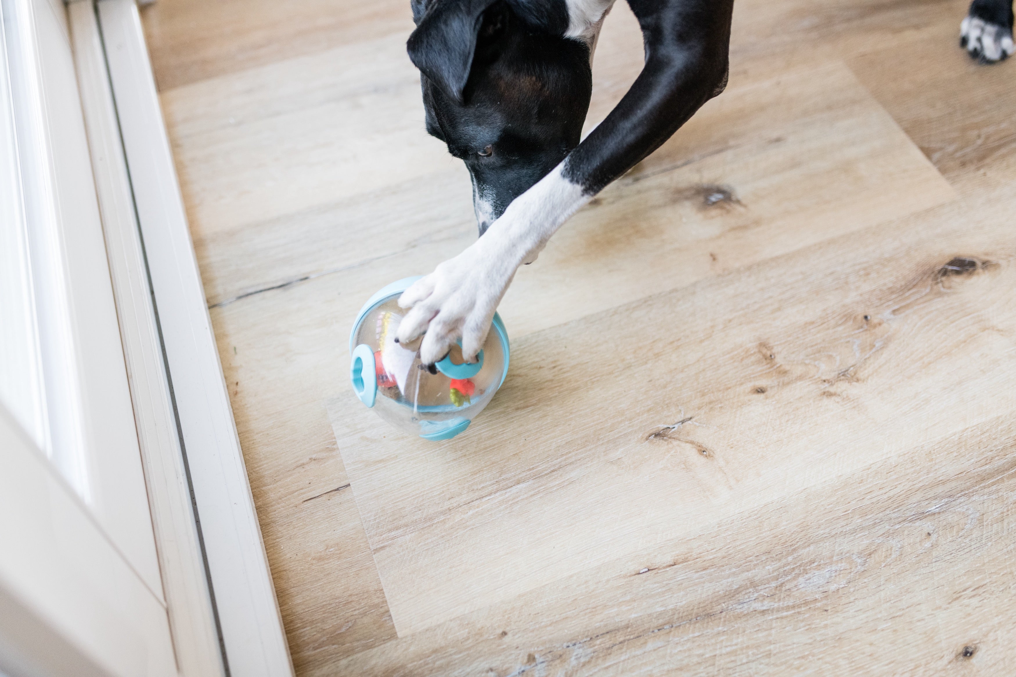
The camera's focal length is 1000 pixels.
pixel (918, 391) z-depth: 0.914 m
the teal plastic ring seen at (364, 375) depth (from camera): 0.809 m
the treat dispenser ball toy seen at (412, 379) z-depth: 0.810 m
distance from camera to pixel (343, 551): 0.856 m
pixel (364, 130) depth: 1.092 m
